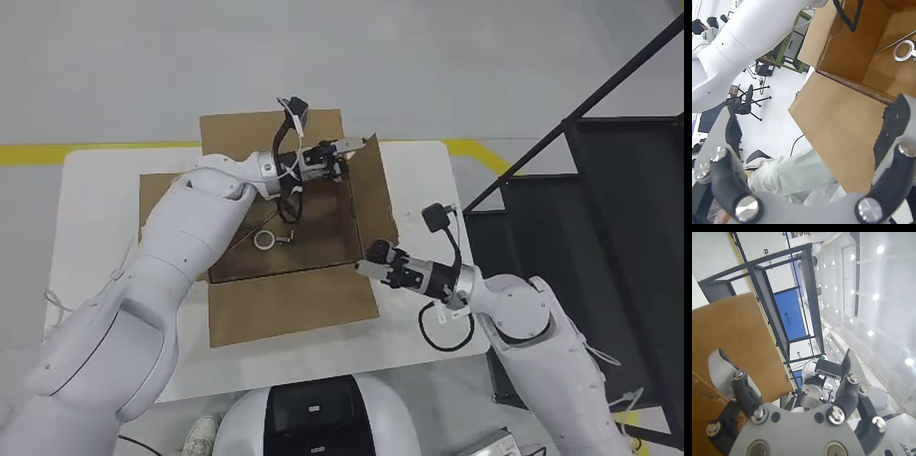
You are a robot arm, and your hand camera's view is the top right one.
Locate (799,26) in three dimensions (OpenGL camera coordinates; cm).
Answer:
(-7.0, 101.7, -182.1)

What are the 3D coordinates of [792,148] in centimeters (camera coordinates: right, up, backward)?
(-14.5, -44.1, -202.0)

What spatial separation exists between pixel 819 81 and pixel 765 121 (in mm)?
2851

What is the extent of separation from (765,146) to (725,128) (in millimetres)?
2832

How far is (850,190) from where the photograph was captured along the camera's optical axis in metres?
0.202

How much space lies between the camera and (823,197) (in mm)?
942

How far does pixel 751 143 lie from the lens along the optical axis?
354.3 centimetres

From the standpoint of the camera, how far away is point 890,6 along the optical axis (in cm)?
37.9

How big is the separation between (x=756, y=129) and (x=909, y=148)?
3.576 metres

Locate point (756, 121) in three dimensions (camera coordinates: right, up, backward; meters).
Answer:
(-1.045, -0.186, -3.607)

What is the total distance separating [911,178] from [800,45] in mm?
2109

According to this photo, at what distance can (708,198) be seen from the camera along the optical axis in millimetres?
80

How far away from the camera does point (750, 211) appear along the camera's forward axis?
59 mm

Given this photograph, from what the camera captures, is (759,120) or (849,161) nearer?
(849,161)

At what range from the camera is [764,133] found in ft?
9.906

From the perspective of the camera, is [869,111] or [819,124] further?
[819,124]

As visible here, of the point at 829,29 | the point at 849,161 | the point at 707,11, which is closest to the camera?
the point at 849,161

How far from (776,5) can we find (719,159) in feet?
0.724

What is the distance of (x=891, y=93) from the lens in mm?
360

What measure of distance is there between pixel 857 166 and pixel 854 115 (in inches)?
2.89

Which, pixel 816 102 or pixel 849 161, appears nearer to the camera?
pixel 849 161

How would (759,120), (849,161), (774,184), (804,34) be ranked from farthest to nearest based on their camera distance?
(759,120) > (804,34) > (774,184) > (849,161)

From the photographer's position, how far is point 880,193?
6.3 centimetres
